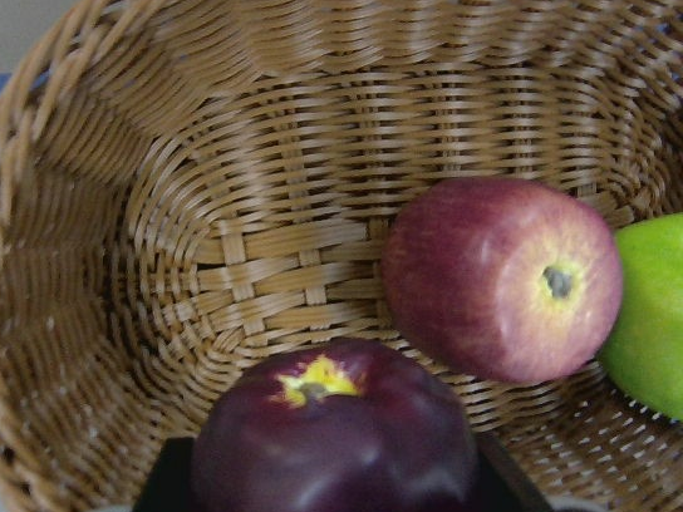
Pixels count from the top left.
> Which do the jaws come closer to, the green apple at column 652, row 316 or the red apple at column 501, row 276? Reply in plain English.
Between the red apple at column 501, row 276 and the green apple at column 652, row 316, the end-of-arm tool is nearest to the red apple.
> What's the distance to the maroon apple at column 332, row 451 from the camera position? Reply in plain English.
From the lens, the maroon apple at column 332, row 451 is about 126 mm away.
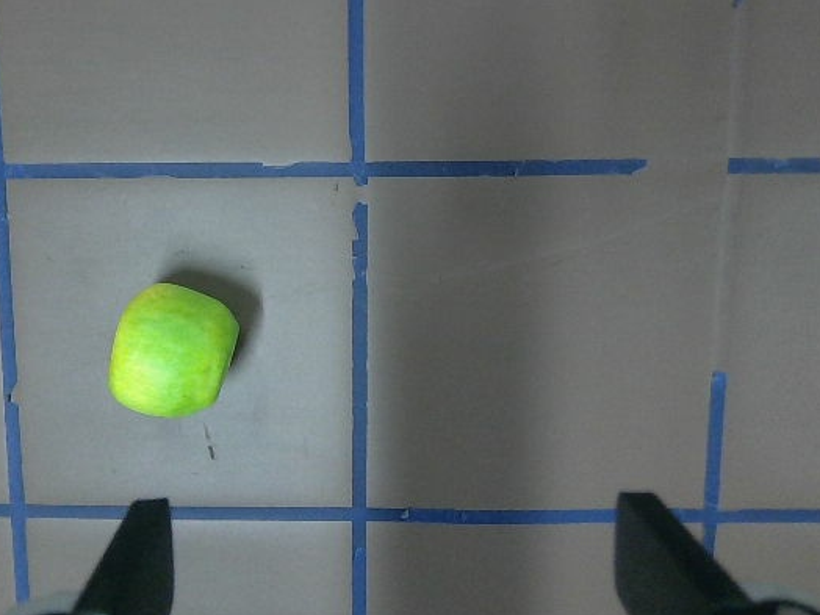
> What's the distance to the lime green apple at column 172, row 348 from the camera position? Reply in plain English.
From the lens, the lime green apple at column 172, row 348 is about 414 mm away.
